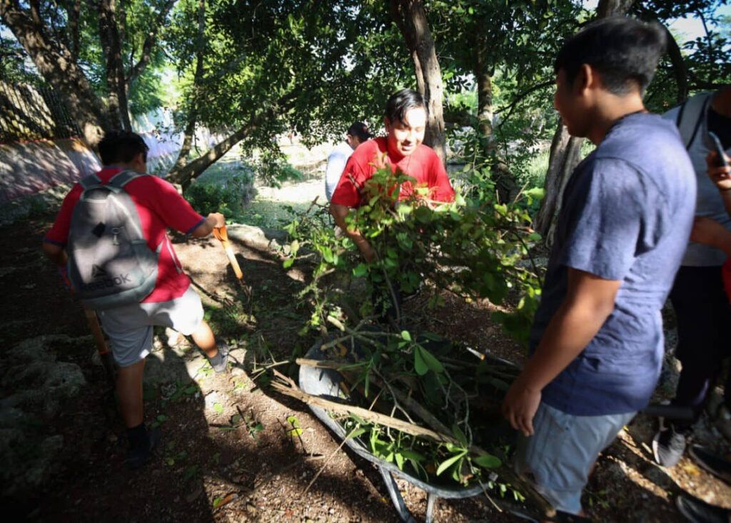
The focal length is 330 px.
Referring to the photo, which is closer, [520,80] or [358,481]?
[358,481]

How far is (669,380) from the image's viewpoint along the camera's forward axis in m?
2.44

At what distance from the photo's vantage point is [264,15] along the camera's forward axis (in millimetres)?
4641

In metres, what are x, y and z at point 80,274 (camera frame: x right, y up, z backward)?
(-1.54, -0.07, -1.79)

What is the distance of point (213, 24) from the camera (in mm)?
4945

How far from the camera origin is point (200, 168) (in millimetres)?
7117

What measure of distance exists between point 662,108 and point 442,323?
19.2 feet

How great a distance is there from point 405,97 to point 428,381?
5.62 ft

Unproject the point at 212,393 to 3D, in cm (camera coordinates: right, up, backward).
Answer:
(-130, -112, -280)

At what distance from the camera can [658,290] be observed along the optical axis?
101 centimetres

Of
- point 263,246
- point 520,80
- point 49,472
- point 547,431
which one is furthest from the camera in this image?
point 263,246

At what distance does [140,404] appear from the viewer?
2.14 metres

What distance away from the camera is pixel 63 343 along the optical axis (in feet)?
10.6

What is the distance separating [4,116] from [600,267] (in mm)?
11122

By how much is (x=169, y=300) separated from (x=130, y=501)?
125cm

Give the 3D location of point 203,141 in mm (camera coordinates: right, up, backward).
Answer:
(-12176, 9019, -24781)

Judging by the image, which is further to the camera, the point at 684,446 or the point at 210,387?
the point at 210,387

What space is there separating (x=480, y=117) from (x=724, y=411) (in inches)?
189

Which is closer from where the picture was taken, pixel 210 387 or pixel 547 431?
pixel 547 431

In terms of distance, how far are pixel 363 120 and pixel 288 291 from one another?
11.6ft

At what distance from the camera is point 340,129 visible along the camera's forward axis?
264 inches

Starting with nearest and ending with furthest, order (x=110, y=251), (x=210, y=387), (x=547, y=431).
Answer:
(x=547, y=431) < (x=110, y=251) < (x=210, y=387)

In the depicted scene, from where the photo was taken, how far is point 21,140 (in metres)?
7.52
